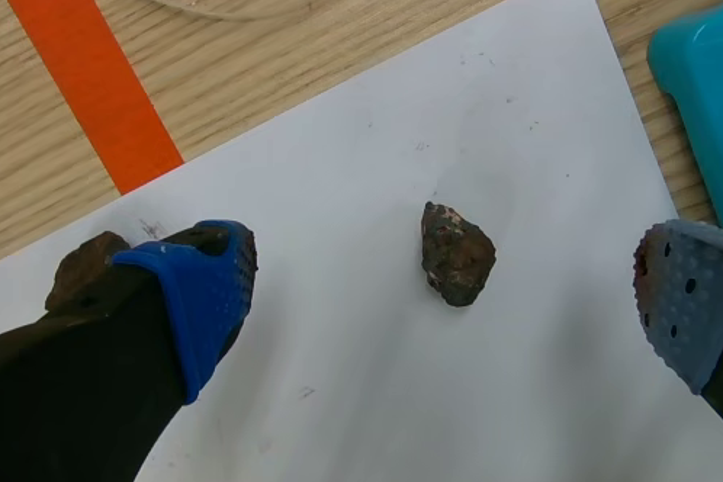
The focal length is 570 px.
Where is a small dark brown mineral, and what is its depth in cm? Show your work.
Pixel: (459, 254)
Opposite edges: (423, 237), (485, 280)
Size in the image = √((485 − 423)² + (280 − 237)²) = 75 px
Physical size ≈ 1.9 cm
Depth = focal length × physical size ÷ size in the image = 570 × 1.9 ÷ 75 = 14.4 cm
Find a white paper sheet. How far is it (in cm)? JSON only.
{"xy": [382, 434], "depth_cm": 17.2}
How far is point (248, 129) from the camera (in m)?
0.15
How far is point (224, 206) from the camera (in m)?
0.16
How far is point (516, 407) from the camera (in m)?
0.17
